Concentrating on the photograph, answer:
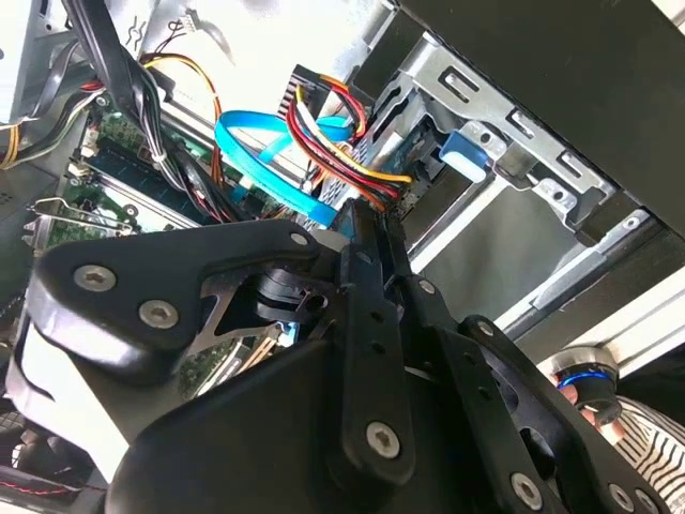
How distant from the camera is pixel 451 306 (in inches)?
10.02

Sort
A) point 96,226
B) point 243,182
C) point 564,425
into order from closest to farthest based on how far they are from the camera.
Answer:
point 564,425 < point 243,182 < point 96,226

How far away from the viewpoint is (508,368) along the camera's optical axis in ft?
0.345

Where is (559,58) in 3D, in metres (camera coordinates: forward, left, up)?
(0.111, -0.058, 0.052)

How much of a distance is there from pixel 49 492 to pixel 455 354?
0.355 metres

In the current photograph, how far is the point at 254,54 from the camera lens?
27.7 cm

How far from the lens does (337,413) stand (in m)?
0.066

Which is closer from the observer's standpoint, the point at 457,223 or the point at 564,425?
the point at 564,425

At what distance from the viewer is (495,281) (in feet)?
0.746

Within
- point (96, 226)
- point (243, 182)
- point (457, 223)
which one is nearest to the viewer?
point (457, 223)

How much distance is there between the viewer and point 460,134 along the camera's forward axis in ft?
0.473

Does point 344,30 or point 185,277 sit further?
point 344,30

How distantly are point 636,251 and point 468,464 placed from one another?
0.116 meters

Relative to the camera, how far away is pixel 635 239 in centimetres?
14.5

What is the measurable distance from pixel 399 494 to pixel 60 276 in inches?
2.47

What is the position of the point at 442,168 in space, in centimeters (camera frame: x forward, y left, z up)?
(15.4, -3.7, 3.1)

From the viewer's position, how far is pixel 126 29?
0.716 ft

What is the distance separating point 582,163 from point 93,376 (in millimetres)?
141

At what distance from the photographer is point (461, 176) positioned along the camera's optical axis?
0.156 meters

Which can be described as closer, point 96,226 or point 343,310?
point 343,310

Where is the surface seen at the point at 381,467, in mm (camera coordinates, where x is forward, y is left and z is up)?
(60, -6, -30)

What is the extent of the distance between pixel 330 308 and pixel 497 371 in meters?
0.046

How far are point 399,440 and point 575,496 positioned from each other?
42 mm
